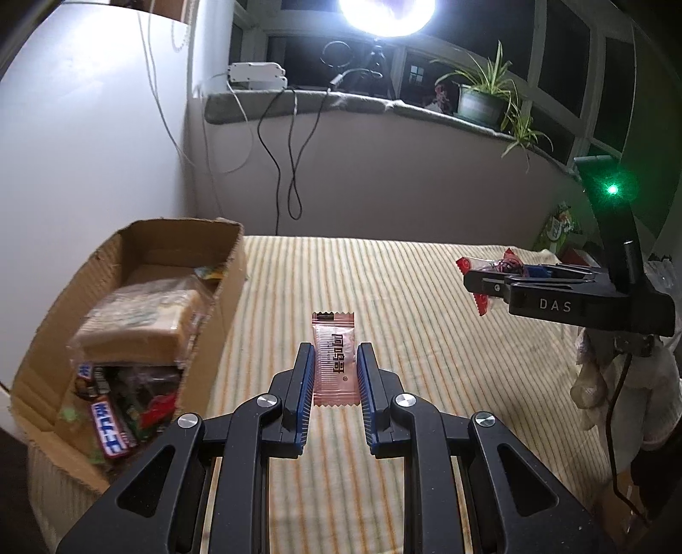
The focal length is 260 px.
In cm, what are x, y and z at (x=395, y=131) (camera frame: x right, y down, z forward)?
(14.3, -36.5, 54.2)

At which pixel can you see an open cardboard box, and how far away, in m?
(141, 238), 0.255 m

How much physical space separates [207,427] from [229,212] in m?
0.667

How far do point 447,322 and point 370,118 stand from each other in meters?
0.494

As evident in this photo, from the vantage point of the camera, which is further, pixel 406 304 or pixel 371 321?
pixel 406 304

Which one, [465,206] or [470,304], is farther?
[465,206]

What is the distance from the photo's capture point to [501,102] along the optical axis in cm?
49.7

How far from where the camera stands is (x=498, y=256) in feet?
1.267

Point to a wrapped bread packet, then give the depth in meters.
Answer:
(141, 315), 0.154 meters

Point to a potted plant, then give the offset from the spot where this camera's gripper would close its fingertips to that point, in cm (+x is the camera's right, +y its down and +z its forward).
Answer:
(481, 97), offset (40.9, -55.5, 38.2)

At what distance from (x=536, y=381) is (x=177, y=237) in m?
0.437

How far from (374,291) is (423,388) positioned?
12.3 cm

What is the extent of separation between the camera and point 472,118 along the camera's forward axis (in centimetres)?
57.2

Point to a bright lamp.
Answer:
(385,12)

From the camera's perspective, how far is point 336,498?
0.434 ft

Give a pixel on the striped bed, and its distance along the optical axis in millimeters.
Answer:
[384,273], 320 millimeters

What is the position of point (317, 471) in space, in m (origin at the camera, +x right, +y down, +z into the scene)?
(-0.013, 0.130, 0.147)

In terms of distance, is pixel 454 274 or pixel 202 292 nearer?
pixel 202 292

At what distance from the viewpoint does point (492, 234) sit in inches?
30.39

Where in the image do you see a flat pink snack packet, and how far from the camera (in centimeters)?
[334, 353], 12.0 centimeters

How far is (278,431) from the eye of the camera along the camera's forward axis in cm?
6.8

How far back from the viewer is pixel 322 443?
164 mm

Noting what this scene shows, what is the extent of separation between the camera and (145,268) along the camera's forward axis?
26.7 centimetres
